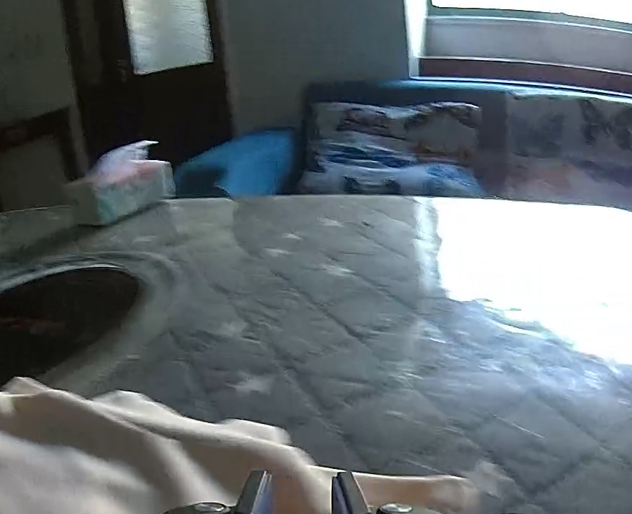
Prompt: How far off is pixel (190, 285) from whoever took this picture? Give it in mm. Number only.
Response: 443

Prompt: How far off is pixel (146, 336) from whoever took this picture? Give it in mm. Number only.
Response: 368

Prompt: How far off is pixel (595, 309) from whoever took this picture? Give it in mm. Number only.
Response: 346

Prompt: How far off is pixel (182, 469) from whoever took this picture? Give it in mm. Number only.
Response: 209

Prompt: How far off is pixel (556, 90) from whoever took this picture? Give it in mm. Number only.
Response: 1712

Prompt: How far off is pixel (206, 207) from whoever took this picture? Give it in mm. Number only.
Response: 653

